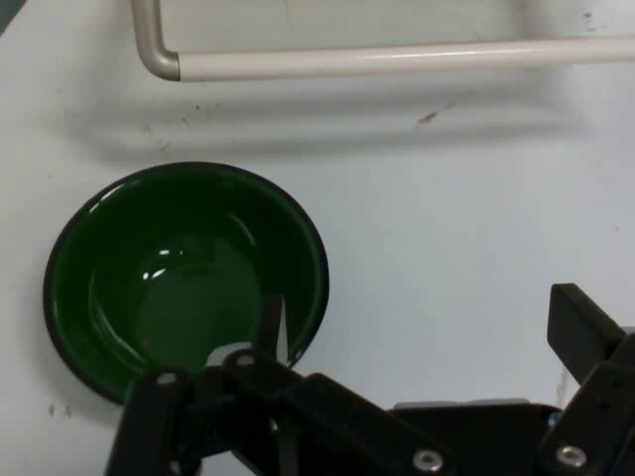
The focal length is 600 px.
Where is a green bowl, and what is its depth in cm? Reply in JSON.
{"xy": [164, 268], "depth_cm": 35.9}
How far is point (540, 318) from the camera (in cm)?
38.6
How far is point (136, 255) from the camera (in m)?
0.352
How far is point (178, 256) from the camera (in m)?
0.361
